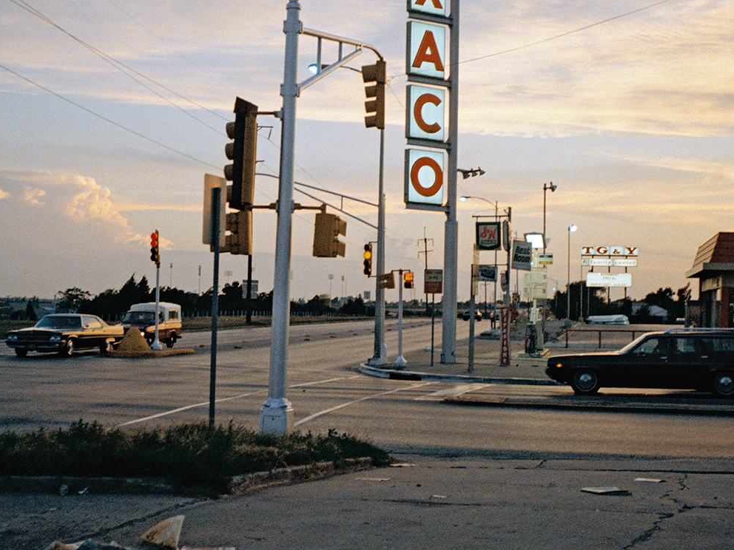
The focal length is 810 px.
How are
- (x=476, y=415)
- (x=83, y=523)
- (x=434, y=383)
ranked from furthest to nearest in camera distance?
(x=434, y=383), (x=476, y=415), (x=83, y=523)

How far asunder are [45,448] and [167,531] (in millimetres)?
3886

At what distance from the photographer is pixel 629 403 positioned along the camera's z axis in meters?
18.3

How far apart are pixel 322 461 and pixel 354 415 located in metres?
6.53

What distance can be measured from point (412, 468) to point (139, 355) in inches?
987

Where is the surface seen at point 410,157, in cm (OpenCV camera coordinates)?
(169, -459, 3201)

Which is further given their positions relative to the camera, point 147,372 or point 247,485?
point 147,372

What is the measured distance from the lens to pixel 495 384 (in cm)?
2412

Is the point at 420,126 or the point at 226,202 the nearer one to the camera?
the point at 226,202

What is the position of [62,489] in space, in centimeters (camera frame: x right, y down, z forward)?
(-299, 211, 796)

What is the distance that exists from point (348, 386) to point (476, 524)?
16.0 meters

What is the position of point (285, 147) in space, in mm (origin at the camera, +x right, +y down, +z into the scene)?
(-1230, -1934, 12383)

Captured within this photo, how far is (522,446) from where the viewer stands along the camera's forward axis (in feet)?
41.0

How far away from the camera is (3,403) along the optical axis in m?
16.3

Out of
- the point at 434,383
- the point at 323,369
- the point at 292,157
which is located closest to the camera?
the point at 292,157

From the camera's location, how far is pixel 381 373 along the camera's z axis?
27830 mm

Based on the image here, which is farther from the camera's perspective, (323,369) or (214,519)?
(323,369)

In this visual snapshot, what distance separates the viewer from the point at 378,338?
102 feet

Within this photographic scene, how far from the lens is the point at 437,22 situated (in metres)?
33.0

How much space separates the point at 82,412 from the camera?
15.5m

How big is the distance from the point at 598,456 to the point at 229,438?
528 centimetres

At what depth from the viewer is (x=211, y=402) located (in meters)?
11.1

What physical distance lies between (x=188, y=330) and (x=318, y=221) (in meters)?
49.6
